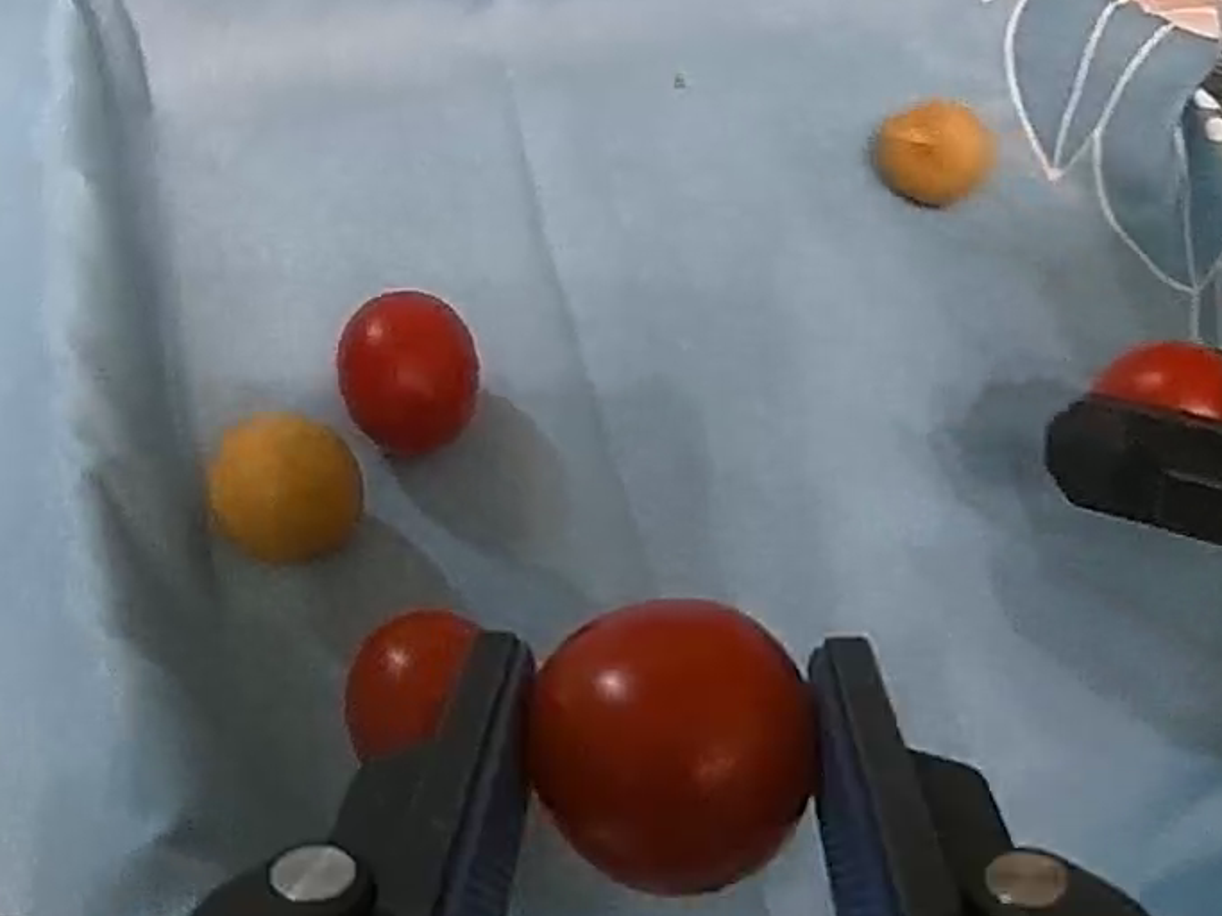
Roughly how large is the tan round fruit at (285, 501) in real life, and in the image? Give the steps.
Real span ≈ 2.5 cm
Edges: (285, 412), (285, 566)
Span in the image = 566 - 412 = 154 px
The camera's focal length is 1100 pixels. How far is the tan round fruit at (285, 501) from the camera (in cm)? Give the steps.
Distance from the camera = focal length × real span / span in the image = 1100 × 2.5 / 154 = 17.9 cm
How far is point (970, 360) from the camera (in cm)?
24.0
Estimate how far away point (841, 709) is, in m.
0.104
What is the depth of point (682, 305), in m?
0.230
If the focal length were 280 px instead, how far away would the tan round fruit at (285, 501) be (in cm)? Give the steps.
Distance from the camera = focal length × real span / span in the image = 280 × 2.5 / 154 = 4.5 cm
